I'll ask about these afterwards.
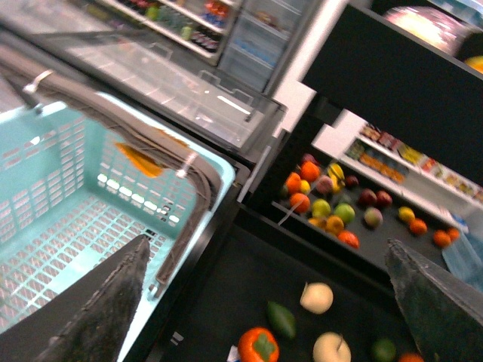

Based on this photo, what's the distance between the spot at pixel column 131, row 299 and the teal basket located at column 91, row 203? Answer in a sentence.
In the real scene, the spot at pixel column 131, row 299 and the teal basket located at column 91, row 203 are separated by 22.1 inches, point to point.
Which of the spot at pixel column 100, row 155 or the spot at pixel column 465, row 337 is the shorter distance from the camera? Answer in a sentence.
Looking at the spot at pixel column 100, row 155 and the spot at pixel column 465, row 337, the camera sits closer to the spot at pixel column 465, row 337.
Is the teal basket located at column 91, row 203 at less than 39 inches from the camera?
Yep
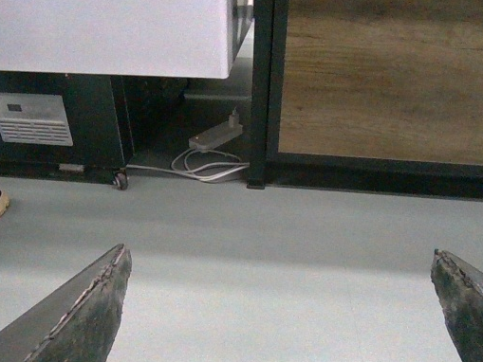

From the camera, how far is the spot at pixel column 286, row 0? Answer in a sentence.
The estimated depth of the spot at pixel column 286, row 0 from the camera is 32.4 inches.
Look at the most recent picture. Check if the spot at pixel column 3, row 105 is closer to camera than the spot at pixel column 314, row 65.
Nope
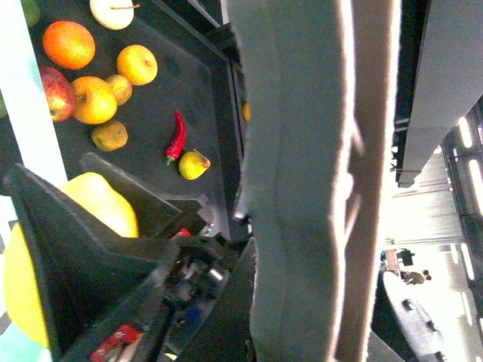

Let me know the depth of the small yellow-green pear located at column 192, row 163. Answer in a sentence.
The distance between the lens and the small yellow-green pear located at column 192, row 163 is 29.5 inches.
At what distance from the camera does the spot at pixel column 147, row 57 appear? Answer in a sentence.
The picture puts the spot at pixel column 147, row 57 at a depth of 24.5 inches.
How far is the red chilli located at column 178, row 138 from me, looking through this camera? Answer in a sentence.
In camera coordinates, the red chilli located at column 178, row 138 has a depth of 29.3 inches.
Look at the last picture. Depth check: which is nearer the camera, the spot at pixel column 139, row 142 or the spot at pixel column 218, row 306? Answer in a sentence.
Of the spot at pixel column 218, row 306 and the spot at pixel column 139, row 142, the one nearer the lens is the spot at pixel column 218, row 306.
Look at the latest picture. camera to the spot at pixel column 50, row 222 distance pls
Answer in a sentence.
The spot at pixel column 50, row 222 sits 4.0 inches from the camera.
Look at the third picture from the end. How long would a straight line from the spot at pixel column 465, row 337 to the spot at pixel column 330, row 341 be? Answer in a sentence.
The distance of the spot at pixel column 465, row 337 from the spot at pixel column 330, row 341 is about 27.1 inches.
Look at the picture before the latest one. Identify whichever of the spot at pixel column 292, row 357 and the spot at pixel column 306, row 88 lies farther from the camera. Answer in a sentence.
Of the spot at pixel column 292, row 357 and the spot at pixel column 306, row 88, the one with the larger depth is the spot at pixel column 306, row 88.
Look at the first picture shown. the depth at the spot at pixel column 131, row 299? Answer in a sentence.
Measured from the camera, the spot at pixel column 131, row 299 is 2.9 inches away.
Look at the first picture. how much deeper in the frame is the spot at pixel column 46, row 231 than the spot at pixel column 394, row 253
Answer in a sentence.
The camera's distance to the spot at pixel column 46, row 231 is greater than its distance to the spot at pixel column 394, row 253 by 16.0 inches.
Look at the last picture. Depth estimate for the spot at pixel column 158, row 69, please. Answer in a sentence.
The camera is separated from the spot at pixel column 158, row 69 by 29.6 inches.
